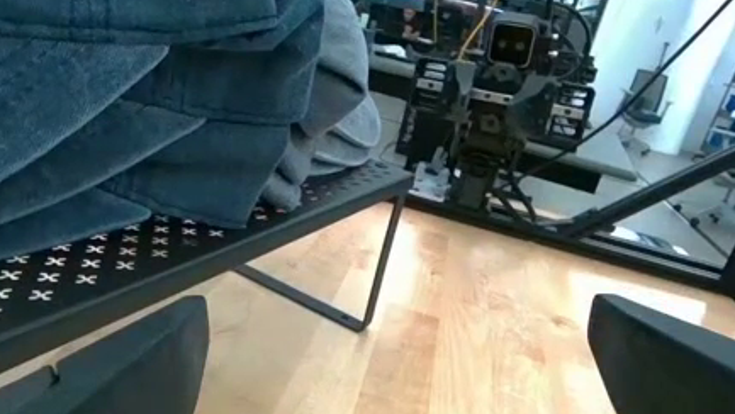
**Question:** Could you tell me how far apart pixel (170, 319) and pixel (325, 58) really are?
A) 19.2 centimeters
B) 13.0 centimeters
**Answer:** A)

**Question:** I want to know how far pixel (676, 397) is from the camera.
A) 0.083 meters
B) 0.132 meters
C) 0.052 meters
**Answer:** A)

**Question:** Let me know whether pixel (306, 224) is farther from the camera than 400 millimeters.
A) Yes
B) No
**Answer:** B)

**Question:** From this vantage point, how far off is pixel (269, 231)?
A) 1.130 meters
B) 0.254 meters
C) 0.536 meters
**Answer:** B)

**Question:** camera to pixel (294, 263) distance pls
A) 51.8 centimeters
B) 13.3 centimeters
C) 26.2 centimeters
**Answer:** A)

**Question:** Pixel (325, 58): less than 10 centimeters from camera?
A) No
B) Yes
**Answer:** A)

